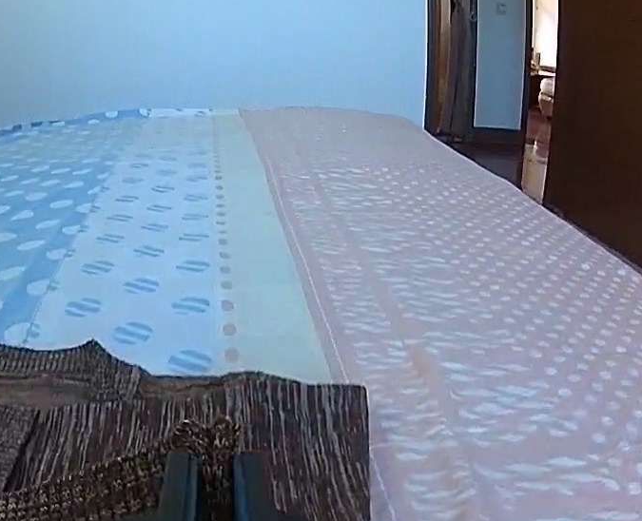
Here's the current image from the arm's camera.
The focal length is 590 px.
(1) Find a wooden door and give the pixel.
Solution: [631, 25]
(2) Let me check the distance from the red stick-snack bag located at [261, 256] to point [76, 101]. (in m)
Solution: not in frame
